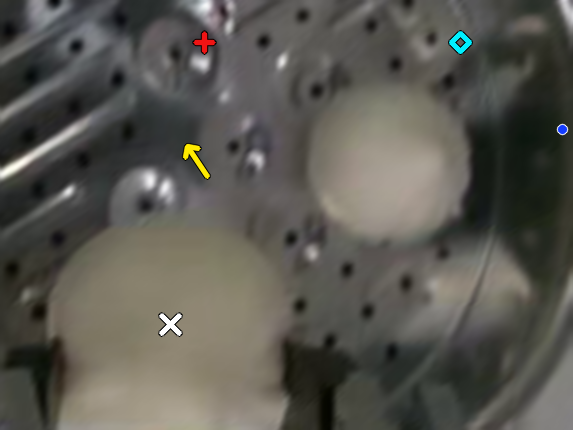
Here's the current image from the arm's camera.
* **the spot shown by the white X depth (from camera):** 0.23m
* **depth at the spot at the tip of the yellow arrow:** 0.37m
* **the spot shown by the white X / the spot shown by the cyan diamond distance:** 0.26m
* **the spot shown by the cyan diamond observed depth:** 0.42m
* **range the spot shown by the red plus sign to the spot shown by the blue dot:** 0.16m
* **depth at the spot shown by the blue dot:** 0.37m
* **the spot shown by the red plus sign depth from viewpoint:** 0.38m
